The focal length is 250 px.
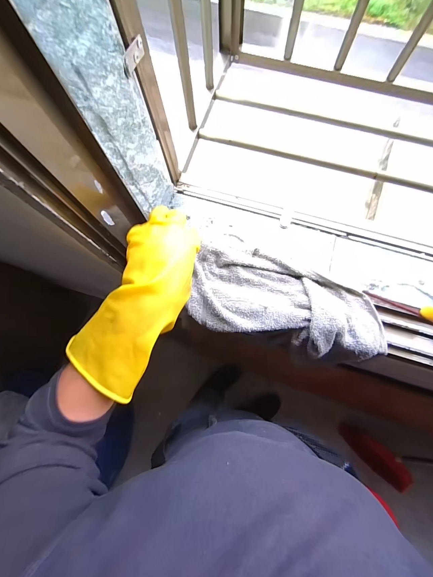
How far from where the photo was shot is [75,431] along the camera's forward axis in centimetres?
123.1

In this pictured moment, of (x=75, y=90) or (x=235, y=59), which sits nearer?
(x=75, y=90)

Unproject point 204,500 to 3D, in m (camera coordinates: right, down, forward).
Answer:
(-0.010, 0.168, 0.202)

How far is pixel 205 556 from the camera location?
17.3 cm

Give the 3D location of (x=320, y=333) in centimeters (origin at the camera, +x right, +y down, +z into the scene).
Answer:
(14.2, 6.0, 33.5)

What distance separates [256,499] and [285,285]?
267mm

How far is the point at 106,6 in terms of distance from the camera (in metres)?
0.207

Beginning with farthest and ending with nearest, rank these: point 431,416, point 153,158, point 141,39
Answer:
point 431,416 > point 153,158 > point 141,39

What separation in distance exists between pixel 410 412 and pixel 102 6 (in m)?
1.519

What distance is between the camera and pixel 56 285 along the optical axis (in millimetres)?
1600

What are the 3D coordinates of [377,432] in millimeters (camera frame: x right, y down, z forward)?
(795, 705, 1220)

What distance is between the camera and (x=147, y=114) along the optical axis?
1.026 ft

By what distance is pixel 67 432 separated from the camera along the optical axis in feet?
4.004

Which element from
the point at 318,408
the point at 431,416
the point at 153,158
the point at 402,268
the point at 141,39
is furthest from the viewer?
the point at 318,408

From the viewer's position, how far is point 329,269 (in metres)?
0.409

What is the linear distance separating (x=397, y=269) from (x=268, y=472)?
1.216 ft

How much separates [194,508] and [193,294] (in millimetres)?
243

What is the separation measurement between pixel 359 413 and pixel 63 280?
6.172 ft

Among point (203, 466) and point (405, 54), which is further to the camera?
point (405, 54)

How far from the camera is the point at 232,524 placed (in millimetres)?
189

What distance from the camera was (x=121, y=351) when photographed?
262mm

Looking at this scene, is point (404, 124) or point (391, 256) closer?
point (391, 256)

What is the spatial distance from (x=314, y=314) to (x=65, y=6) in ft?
1.226
